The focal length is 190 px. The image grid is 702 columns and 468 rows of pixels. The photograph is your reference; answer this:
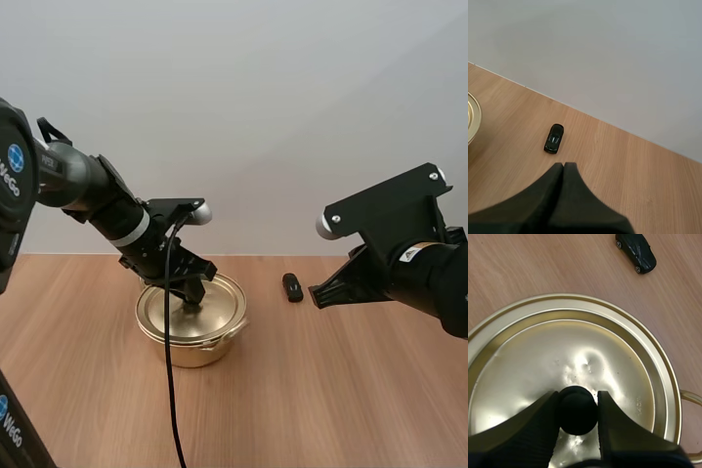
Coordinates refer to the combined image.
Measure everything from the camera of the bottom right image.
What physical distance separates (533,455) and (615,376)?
0.270ft

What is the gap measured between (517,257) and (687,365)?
0.814 ft

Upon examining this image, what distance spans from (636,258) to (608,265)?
0.04 meters

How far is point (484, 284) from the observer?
0.21 metres

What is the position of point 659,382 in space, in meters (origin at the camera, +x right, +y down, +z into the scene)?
(0.060, 0.026, 0.150)

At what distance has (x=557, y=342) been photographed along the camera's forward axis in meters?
0.14

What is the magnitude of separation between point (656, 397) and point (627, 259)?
188mm

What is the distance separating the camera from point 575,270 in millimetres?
231

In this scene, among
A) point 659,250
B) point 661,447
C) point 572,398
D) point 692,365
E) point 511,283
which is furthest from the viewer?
point 659,250

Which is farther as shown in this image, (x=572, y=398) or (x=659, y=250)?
(x=659, y=250)

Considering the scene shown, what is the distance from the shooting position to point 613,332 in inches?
5.84

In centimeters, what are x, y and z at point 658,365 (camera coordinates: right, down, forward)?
(6.0, 1.2, 15.0)

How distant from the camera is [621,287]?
241 mm

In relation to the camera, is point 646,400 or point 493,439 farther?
point 646,400

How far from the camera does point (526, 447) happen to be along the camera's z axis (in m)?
0.08

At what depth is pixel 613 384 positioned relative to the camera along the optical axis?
0.483ft

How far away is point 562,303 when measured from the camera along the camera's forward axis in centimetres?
14.0
